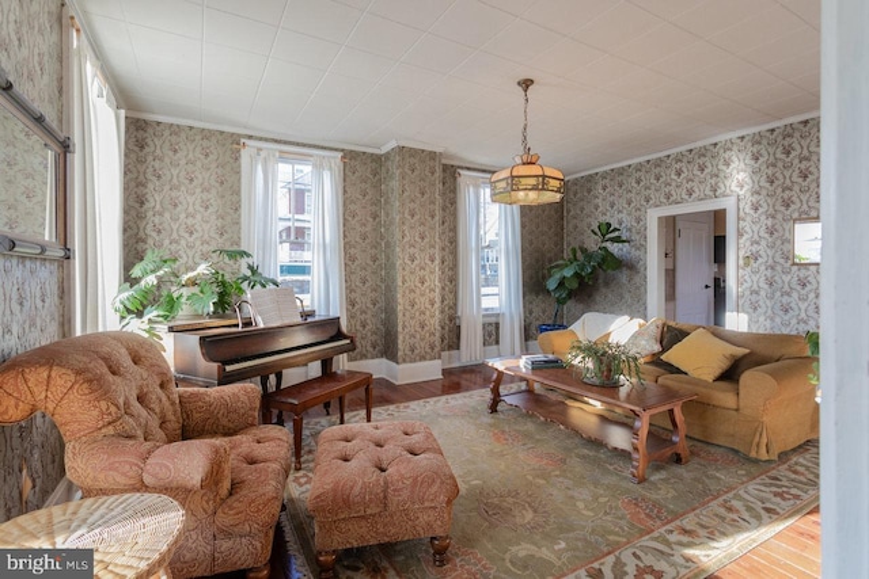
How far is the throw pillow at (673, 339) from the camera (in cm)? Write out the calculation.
Edges: (661, 352), (690, 331)
Real size: about 30.9 cm
Apparent size = sqrt((690 - 661)^2 + (352 - 331)^2) = 36 px
Focal length: about 430 px
Distance from the camera = focal length * real size / apparent size = 430 * 30.9 / 36 = 369.1 cm
